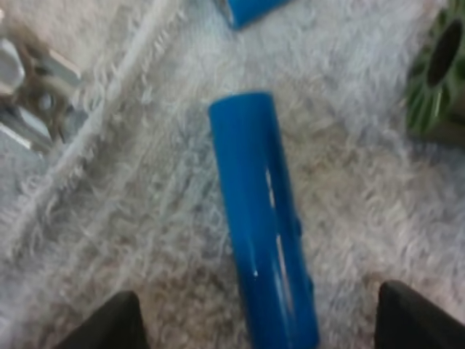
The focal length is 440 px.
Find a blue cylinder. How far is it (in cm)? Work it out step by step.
Pixel: (263, 218)
Edges: (229, 230), (297, 217)
Size in the image = sqrt((297 - 229)**2 + (230 - 217)**2) = 69 px
True size ~ 1.8 cm
Distance = focal length * true size / size in the image = 440 * 1.8 / 69 = 11.5 cm
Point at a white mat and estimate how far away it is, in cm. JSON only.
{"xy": [145, 240], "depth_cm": 12.4}
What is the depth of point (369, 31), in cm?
12.9
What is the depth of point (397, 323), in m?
0.089
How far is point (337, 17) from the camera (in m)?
0.129
